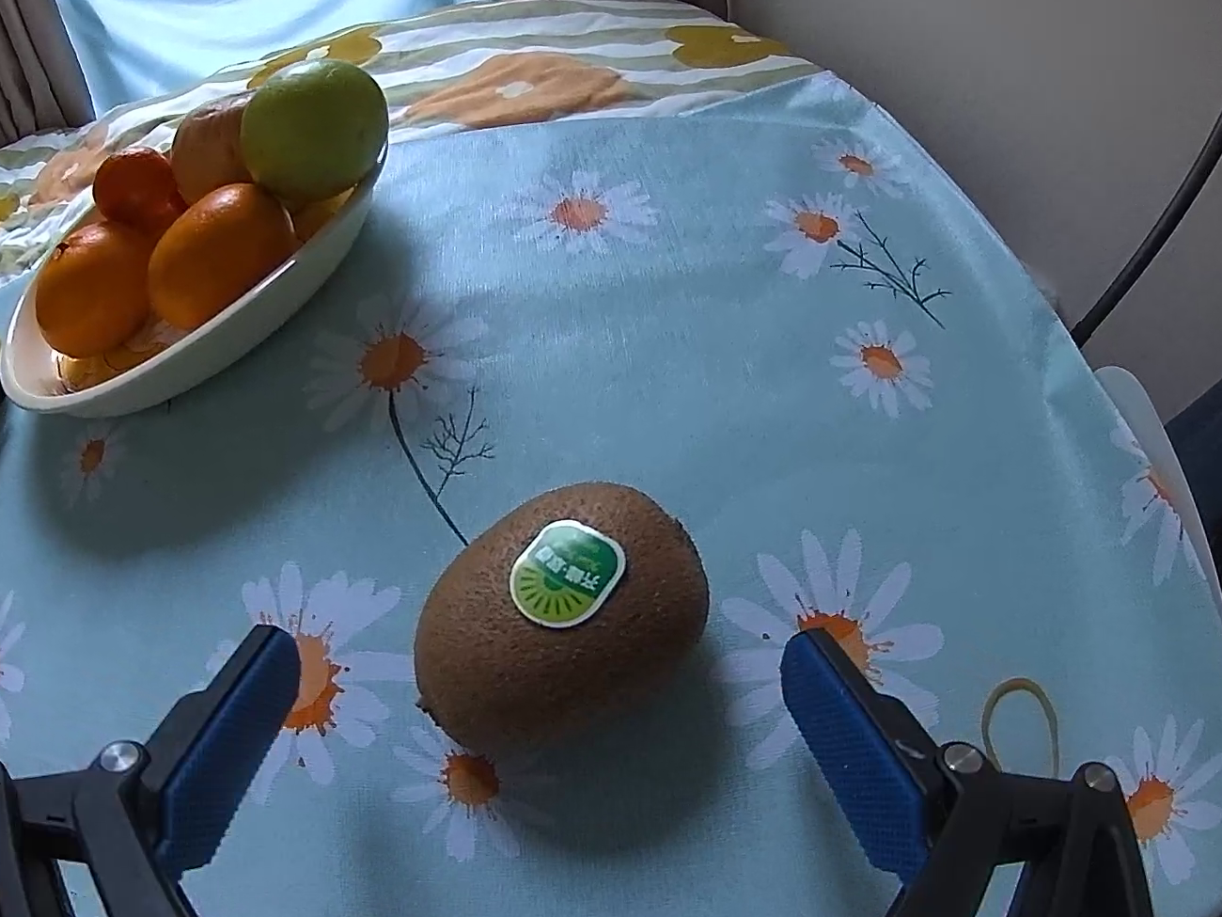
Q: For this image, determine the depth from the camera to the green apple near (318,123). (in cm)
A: 14.8 cm
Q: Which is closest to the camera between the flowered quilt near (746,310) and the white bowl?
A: the white bowl
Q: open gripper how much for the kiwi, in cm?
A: 4.4 cm
